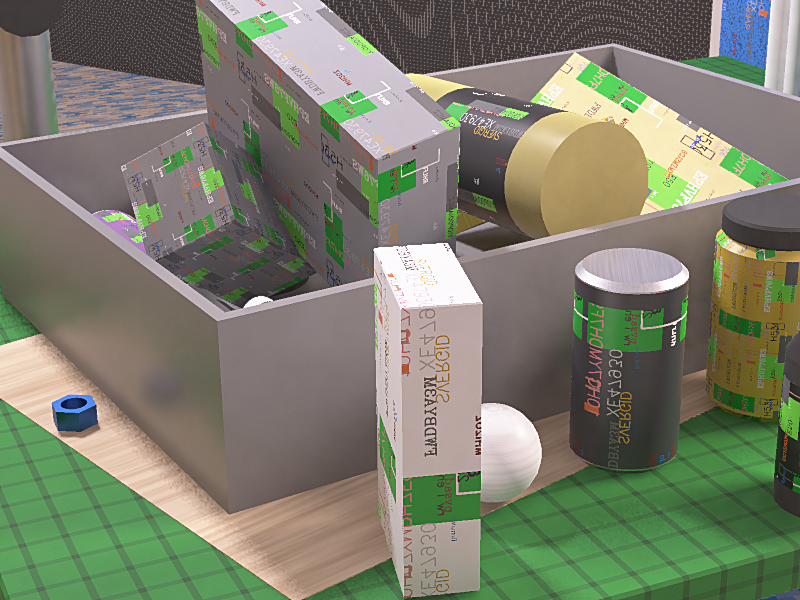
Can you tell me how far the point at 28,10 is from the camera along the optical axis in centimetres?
127.8

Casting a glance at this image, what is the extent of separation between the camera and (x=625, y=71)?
141.9 cm

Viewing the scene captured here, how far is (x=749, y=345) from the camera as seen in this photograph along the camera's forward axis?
3.139ft

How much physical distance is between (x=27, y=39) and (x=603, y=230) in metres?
0.58

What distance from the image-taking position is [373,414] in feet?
2.99

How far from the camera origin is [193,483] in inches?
35.90

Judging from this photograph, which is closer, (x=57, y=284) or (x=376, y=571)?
(x=376, y=571)

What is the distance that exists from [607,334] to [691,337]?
170mm

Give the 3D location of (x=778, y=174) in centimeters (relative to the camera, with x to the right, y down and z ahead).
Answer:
(30.1, -10.0, 122.2)

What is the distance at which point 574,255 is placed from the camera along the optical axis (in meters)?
0.95

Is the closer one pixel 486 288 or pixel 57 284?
pixel 486 288

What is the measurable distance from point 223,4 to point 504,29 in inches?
109.67

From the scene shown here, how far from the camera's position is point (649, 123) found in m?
1.22

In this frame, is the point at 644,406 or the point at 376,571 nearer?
the point at 376,571

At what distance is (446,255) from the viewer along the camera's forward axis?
80.0 centimetres

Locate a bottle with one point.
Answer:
[540, 162]

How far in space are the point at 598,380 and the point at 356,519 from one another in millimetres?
162

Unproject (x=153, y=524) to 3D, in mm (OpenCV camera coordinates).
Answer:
(-139, 127, 870)
